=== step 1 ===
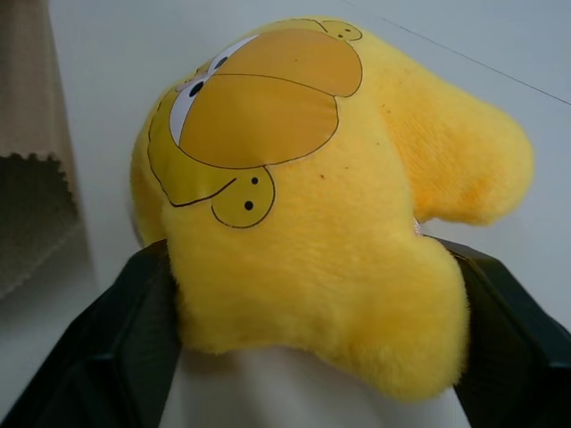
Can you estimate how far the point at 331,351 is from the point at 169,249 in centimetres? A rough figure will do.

4 centimetres

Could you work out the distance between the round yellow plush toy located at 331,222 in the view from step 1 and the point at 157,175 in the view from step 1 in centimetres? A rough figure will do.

4 centimetres

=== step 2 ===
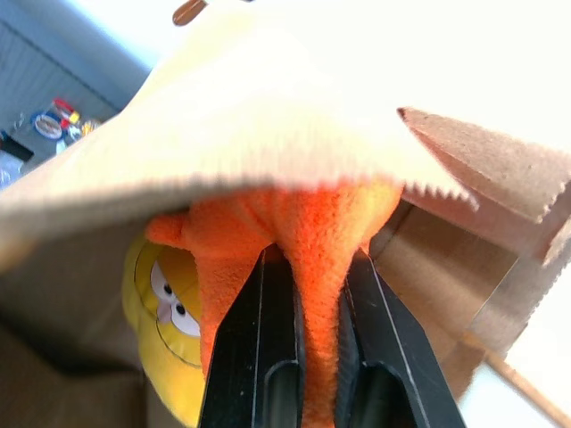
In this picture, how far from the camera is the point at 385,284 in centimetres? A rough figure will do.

7 centimetres

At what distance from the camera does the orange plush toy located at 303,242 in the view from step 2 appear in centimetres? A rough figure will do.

7 centimetres

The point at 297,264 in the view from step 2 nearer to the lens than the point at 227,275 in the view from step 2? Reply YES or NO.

YES

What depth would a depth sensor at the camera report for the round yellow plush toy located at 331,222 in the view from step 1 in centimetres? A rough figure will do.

7 centimetres

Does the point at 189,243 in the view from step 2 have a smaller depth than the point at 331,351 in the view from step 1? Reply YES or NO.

NO

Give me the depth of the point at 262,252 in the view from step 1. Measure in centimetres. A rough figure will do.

7 centimetres

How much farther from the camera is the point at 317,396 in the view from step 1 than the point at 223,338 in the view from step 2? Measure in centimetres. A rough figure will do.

3 centimetres

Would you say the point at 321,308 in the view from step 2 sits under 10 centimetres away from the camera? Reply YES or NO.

YES

